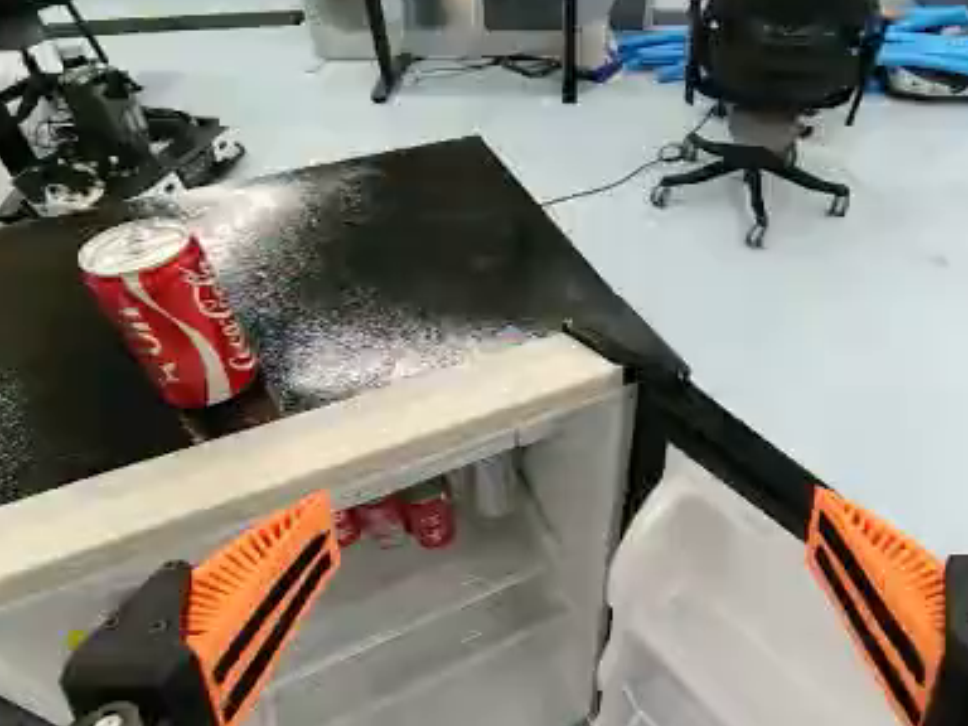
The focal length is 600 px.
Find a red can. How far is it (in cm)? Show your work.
Location: (147, 273)
Edges: (122, 225), (215, 404)
Size in pixels = √((215 − 122)² + (404 − 225)²) = 202 px
Actual size ≈ 11.3 cm
Depth = focal length × actual size ÷ size in pixels = 600 × 11.3 ÷ 202 = 33.6 cm
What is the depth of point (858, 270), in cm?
183.3
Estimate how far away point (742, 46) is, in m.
1.753
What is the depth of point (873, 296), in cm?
174.4
